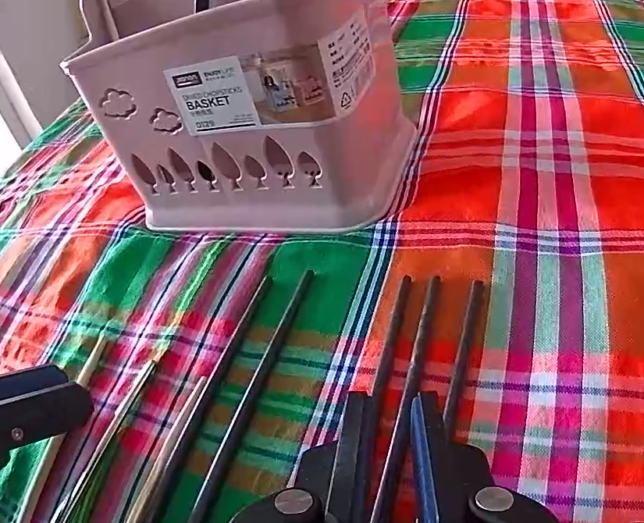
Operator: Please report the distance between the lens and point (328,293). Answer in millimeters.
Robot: Around 192mm
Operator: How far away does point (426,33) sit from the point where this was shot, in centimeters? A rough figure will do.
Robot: Around 38cm
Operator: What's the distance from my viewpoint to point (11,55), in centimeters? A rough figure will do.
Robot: Around 108cm
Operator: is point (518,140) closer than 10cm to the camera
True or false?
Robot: False
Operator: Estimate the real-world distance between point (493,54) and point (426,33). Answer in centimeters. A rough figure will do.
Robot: Around 8cm
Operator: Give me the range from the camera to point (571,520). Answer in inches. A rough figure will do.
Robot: Around 4in
